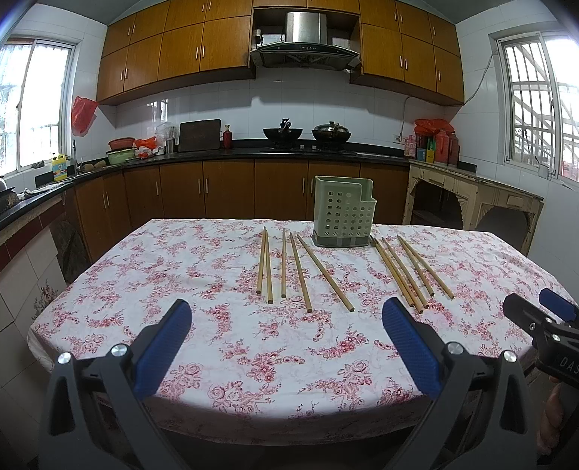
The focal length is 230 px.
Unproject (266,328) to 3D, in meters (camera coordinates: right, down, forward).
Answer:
(-0.029, 0.118, 0.272)

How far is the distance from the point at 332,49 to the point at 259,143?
107.8cm

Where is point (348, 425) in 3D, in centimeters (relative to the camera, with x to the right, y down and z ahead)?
(5.9, 19.0, 16.4)

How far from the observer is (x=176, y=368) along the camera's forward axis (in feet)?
0.65

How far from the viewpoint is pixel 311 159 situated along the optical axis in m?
1.54

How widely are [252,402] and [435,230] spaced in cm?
69.6

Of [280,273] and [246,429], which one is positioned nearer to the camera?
[246,429]

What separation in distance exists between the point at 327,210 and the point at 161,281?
0.34 meters

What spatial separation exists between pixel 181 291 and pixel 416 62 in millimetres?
2307

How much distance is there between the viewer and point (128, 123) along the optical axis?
1.84 meters

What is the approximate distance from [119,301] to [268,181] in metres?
1.41

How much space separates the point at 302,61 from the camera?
5.104 ft

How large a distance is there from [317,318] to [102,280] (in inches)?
15.19

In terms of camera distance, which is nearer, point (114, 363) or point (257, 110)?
point (114, 363)

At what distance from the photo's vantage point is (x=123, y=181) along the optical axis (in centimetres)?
152.1

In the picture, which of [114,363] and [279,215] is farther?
[279,215]

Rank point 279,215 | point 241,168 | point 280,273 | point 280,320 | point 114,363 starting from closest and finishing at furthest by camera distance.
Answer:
point 114,363 < point 280,320 < point 280,273 < point 241,168 < point 279,215

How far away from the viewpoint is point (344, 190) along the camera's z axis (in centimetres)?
44.5

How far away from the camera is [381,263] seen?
435 millimetres

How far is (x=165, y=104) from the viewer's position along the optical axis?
181.3 centimetres

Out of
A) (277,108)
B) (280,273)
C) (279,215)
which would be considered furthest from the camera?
(277,108)

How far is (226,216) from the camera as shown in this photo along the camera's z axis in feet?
5.54

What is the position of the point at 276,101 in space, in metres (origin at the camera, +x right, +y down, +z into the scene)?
(-0.122, -1.229, 1.861)
